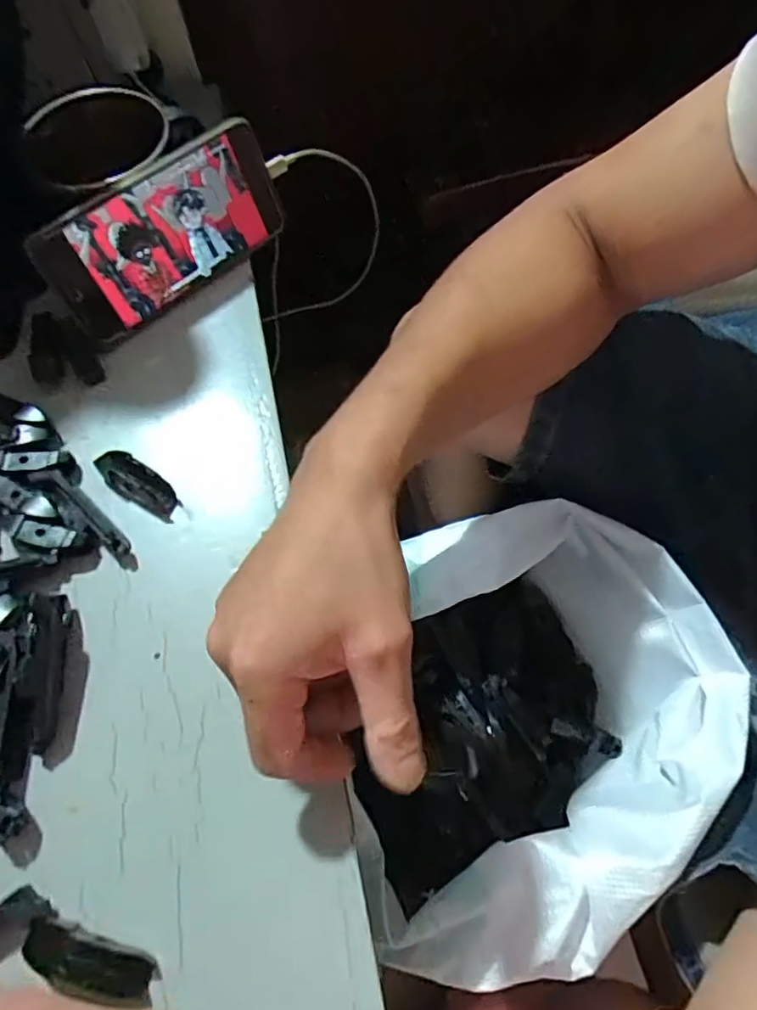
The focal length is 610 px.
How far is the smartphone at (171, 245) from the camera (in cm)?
38.9
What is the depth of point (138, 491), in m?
0.346
